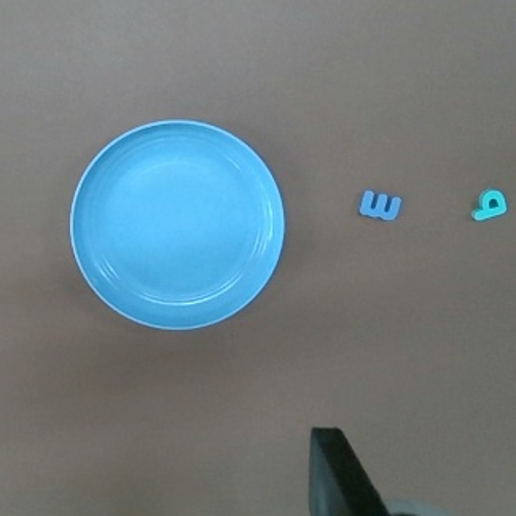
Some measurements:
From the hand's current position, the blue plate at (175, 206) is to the right.
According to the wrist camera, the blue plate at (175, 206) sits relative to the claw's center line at 28 mm up.
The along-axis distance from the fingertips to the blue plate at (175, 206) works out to 424 mm.
